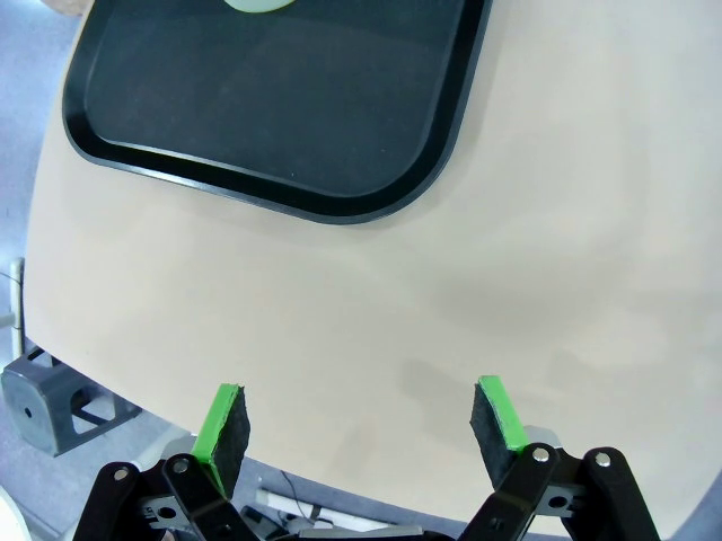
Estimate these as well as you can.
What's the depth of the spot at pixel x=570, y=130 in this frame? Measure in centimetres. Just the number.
19.4

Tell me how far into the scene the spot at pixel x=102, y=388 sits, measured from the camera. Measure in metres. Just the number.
1.221

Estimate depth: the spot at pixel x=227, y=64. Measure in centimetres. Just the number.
20.9

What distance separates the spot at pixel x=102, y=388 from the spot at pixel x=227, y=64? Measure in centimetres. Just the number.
141.7

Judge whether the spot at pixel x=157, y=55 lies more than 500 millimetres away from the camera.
No

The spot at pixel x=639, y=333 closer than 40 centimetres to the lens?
Yes

